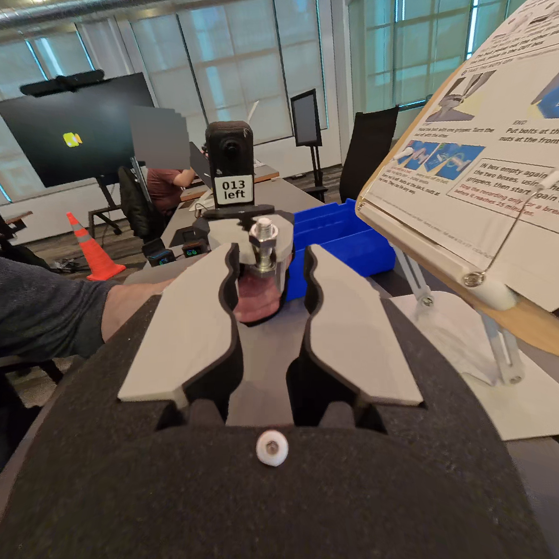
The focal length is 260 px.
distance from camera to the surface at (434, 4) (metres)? 4.07 metres.
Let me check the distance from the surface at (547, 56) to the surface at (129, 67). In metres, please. 5.23 metres.
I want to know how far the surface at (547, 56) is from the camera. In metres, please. 0.22 metres.
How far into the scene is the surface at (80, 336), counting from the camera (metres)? 0.40 metres.
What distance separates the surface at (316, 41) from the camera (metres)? 4.15 metres.
